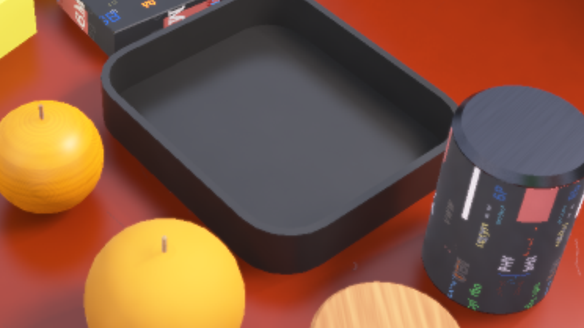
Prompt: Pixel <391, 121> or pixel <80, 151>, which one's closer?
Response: pixel <80, 151>

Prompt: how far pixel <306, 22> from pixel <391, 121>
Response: 9.9 centimeters

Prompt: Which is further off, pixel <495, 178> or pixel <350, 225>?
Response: pixel <350, 225>

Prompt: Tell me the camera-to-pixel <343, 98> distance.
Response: 74.5 centimeters

